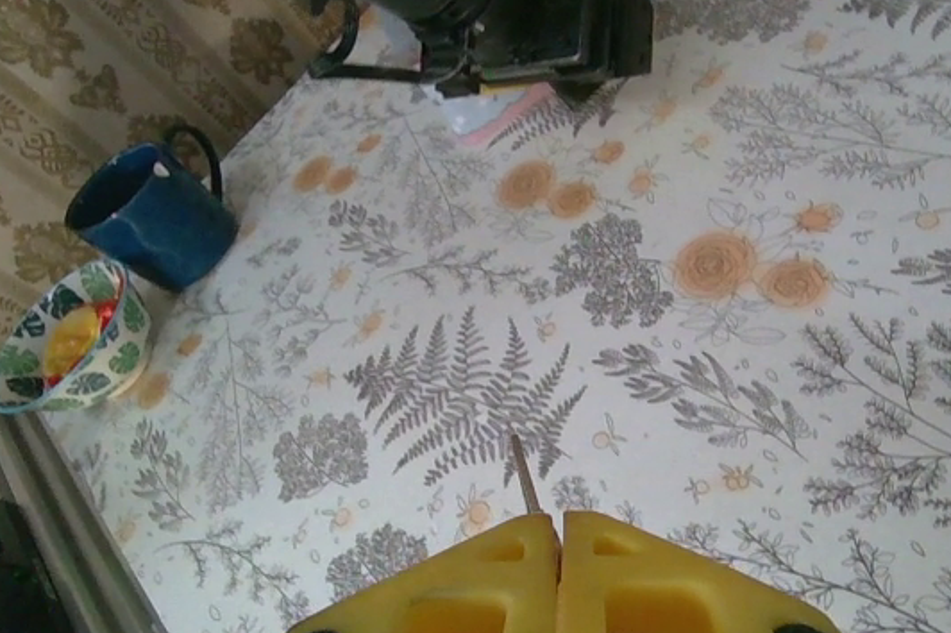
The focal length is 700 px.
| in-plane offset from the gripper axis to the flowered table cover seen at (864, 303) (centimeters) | right 14.0; down 6.5 |
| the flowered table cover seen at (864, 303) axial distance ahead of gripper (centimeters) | 20.3 |
